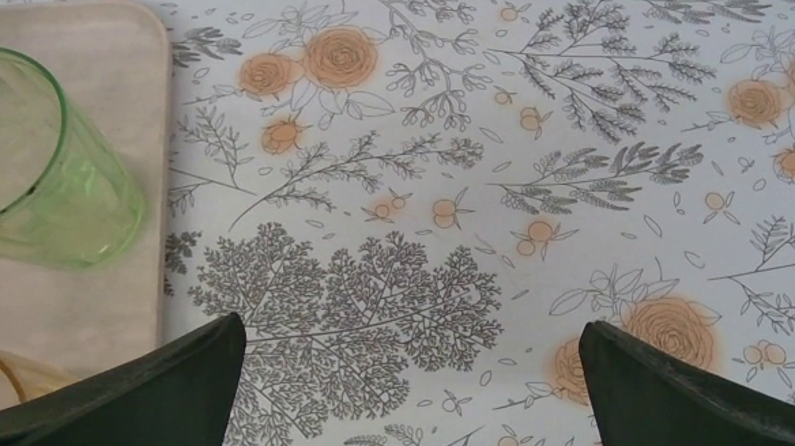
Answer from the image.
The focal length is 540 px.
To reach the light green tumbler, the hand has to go left.
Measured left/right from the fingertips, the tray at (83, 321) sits 15.3 cm left.
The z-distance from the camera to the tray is 24.6 cm.
